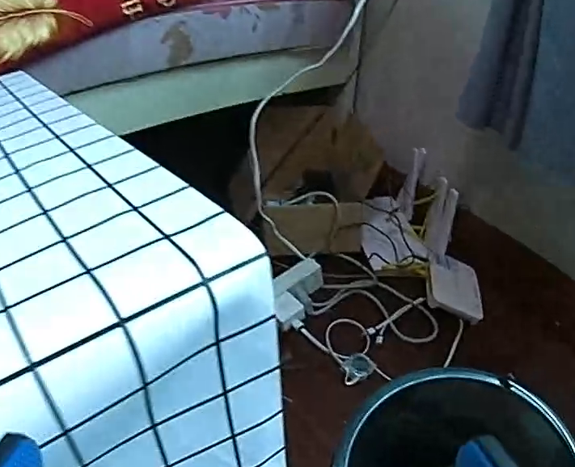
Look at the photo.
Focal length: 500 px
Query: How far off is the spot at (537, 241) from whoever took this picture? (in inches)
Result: approximately 35.7 inches
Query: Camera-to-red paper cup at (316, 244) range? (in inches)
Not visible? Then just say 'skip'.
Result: skip
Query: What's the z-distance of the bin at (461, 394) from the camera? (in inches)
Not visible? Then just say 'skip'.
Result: approximately 17.8 inches
